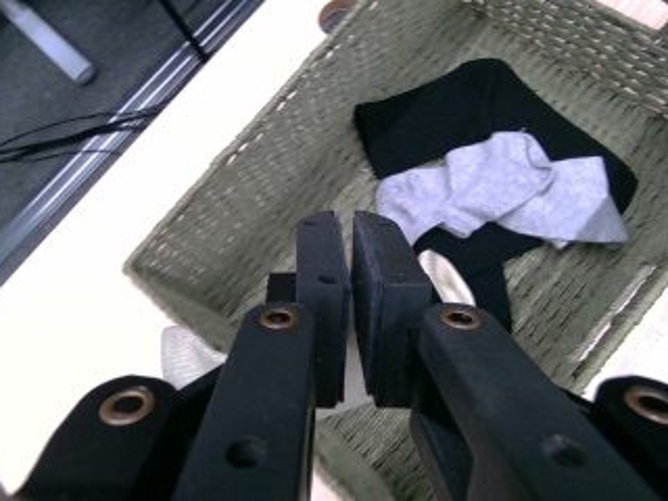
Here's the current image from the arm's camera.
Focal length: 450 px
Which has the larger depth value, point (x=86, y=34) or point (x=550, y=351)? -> point (x=86, y=34)
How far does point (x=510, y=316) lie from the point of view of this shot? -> about 352 mm
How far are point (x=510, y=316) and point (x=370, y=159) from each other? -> about 177 mm
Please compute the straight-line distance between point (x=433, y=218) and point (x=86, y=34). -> about 1456 mm
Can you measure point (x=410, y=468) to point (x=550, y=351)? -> about 140 mm
